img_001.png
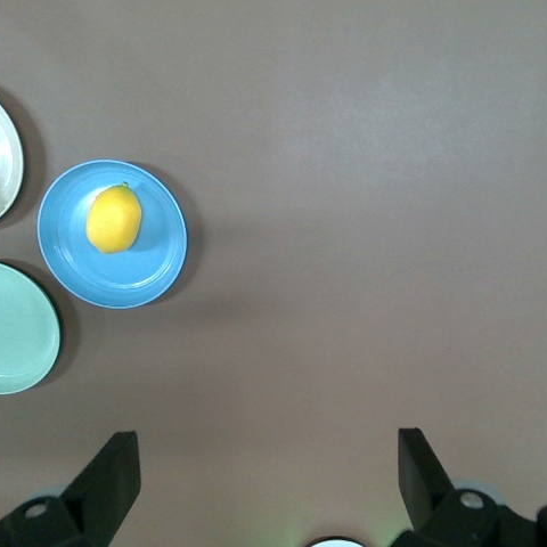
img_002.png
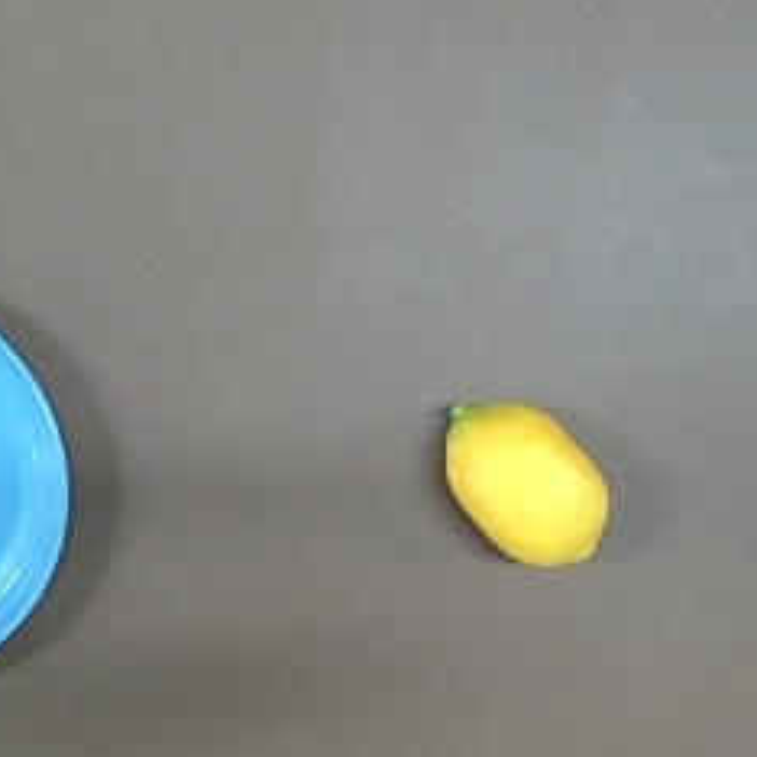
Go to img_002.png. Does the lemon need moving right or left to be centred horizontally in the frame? left
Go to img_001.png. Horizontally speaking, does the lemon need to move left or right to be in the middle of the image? right
